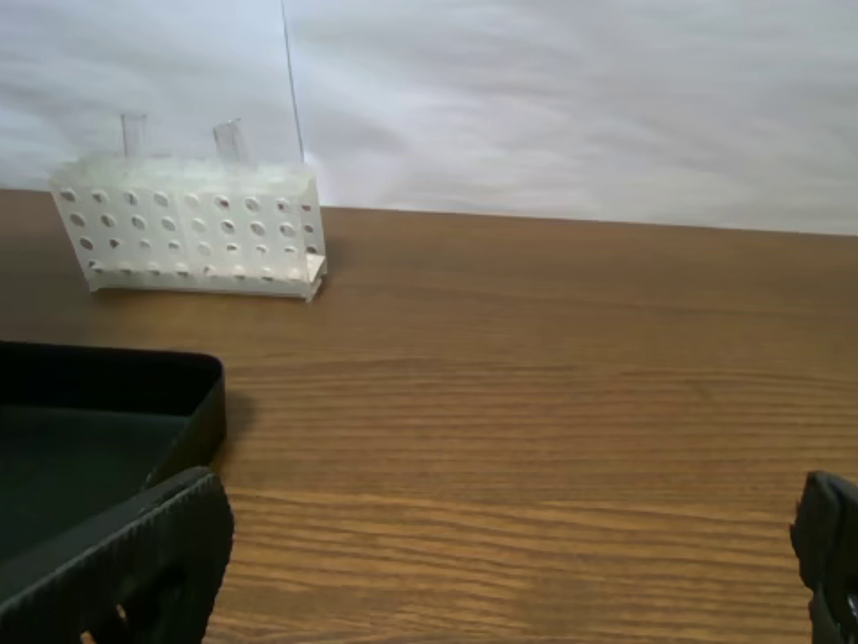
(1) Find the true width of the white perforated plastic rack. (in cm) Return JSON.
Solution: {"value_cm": 9.9}
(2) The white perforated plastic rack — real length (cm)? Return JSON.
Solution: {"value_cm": 18.8}
